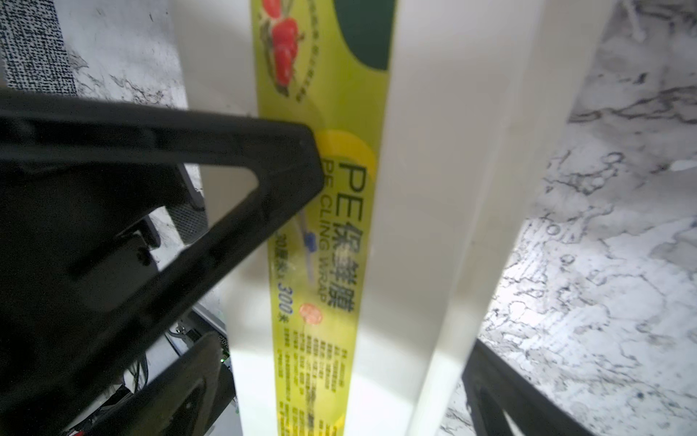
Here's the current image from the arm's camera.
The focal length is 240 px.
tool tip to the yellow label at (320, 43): 9.6 cm
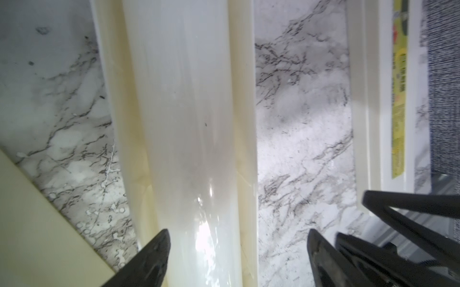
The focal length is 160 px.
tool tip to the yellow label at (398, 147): 25.6 cm
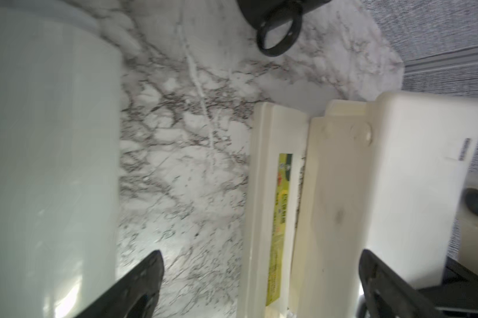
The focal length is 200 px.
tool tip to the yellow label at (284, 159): 20.1 cm
